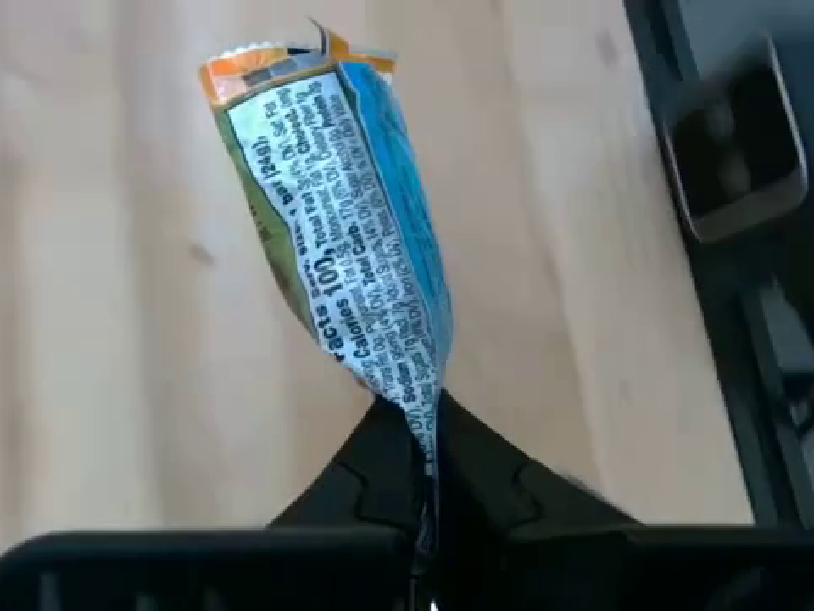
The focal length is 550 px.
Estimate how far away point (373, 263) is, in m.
0.092
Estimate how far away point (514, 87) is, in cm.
18.4
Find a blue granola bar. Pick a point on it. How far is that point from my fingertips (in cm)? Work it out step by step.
Where the fingertips would meet: pixel (406, 407), depth ≈ 11.0 cm
Blue granola bar: pixel (350, 221), depth ≈ 9.2 cm
Ahead = object depth - fingertip depth = 9.2 - 11.0 = -1.8 cm
Right of the fingertips ≈ -1.1 cm
Down from the fingertips ≈ -3.4 cm
Total distance = sqrt(ahead^2 + right^2 + down^2) = sqrt((-1.8)^2 + (-1.1)^2 + (-3.4)^2) = 4.0 cm
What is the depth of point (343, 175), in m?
0.092
